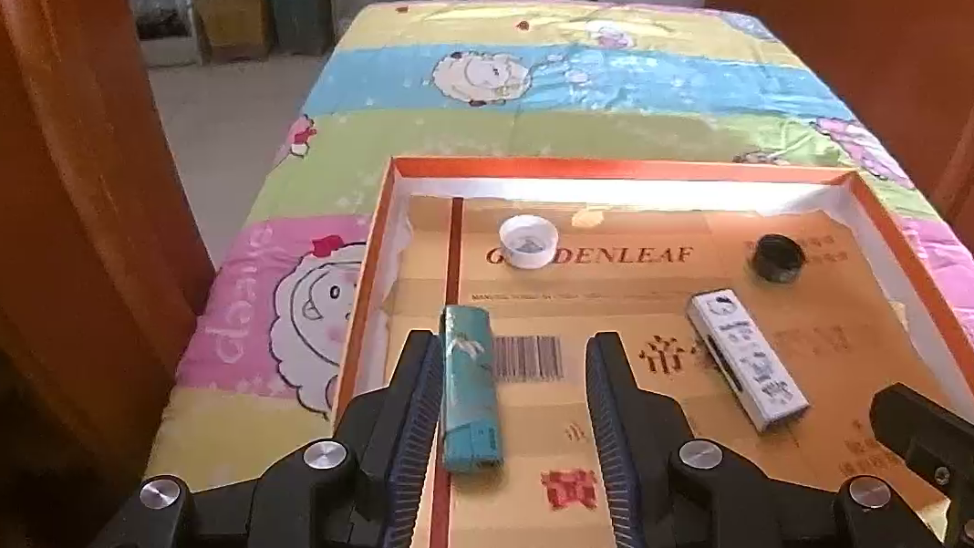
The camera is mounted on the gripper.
Would rotating the camera to the right push the black cap at (780, 259) further from the centre of view?
Options: yes | no
no
If you traced a finger across the picture starting from its left side, would it hit the black cap at (780, 259) after the teal lighter at (470, 389)?
Options: no | yes
yes
If a waterline drawn on the image rose steadily from its bottom edge, which of the black cap at (780, 259) or the white Hello Kitty lighter at (748, 359) would it reach first?
Options: the black cap | the white Hello Kitty lighter
the white Hello Kitty lighter
If the orange-rimmed cardboard tray at (896, 264) were pushed a little toward the left edge of the frame, would it get farther from the centre?
Options: yes | no
no
Is the list [the white bottle cap at (529, 241), the white Hello Kitty lighter at (748, 359)] already sorted by image x from smallest to largest, with x growing rightward?
Options: yes | no
yes
If I put my fingers on the right side of the teal lighter at (470, 389), from the camera's view, are they between the teal lighter at (470, 389) and the white Hello Kitty lighter at (748, 359)?
Options: yes | no
yes
